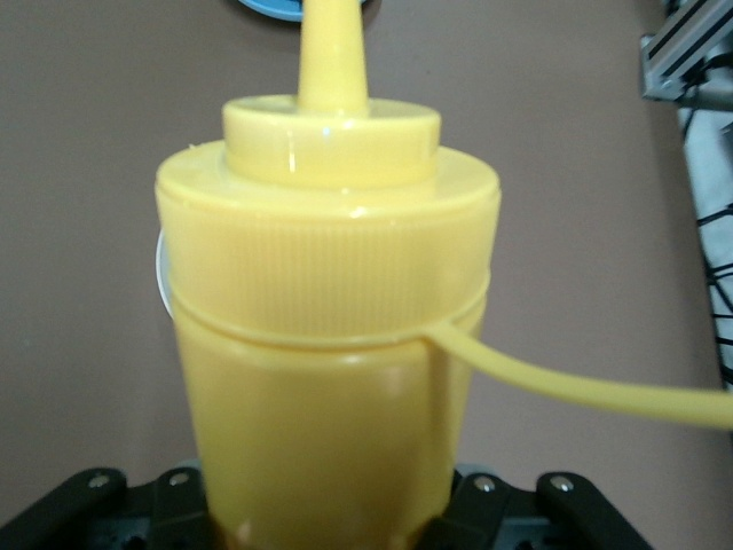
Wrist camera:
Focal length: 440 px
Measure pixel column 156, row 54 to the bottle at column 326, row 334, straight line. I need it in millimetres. 482 mm.
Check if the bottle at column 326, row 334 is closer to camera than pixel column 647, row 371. Yes.
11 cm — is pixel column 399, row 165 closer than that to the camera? Yes.
